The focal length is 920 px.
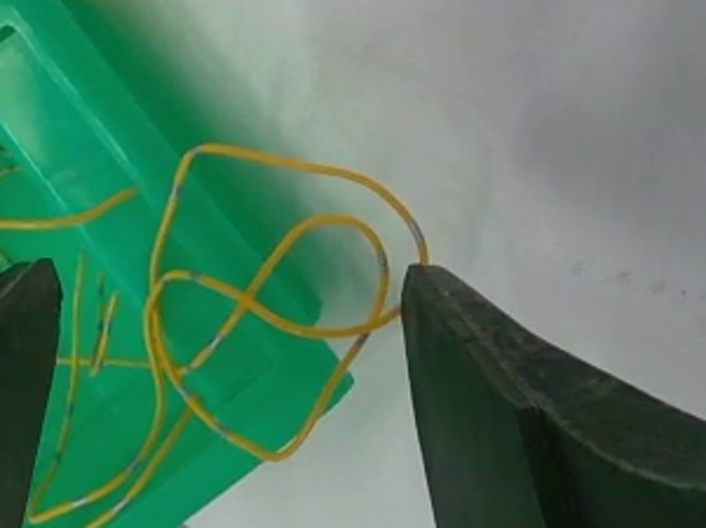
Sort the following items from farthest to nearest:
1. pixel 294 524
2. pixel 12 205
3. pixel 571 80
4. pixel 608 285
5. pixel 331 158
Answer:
pixel 294 524
pixel 12 205
pixel 331 158
pixel 608 285
pixel 571 80

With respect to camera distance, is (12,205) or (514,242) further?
(12,205)

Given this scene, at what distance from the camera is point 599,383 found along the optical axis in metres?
0.096

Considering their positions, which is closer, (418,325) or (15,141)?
(418,325)

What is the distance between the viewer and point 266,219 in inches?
8.83

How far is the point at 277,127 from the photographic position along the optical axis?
203 millimetres

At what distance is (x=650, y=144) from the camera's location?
153mm

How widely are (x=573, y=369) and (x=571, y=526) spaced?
1.21 inches

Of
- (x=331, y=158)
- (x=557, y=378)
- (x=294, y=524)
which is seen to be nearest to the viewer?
(x=557, y=378)

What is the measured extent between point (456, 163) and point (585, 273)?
0.032 metres

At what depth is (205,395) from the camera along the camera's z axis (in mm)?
192

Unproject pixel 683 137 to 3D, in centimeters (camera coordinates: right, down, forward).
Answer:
(5.2, -2.0, 14.8)

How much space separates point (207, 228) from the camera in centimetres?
19.2

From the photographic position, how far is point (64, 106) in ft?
0.602

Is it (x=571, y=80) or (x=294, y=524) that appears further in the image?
(x=294, y=524)

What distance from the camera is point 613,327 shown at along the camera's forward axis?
18.1 centimetres

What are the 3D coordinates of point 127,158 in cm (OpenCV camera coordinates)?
(-4.7, -2.2, 18.6)

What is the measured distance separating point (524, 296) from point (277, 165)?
6.2 centimetres

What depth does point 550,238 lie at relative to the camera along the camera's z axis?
177 millimetres

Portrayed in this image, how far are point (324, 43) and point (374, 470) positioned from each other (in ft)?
0.436

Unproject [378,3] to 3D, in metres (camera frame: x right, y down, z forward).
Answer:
(0.005, -0.048, 0.167)

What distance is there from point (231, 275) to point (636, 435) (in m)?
0.123

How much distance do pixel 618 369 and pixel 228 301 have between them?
7.9cm
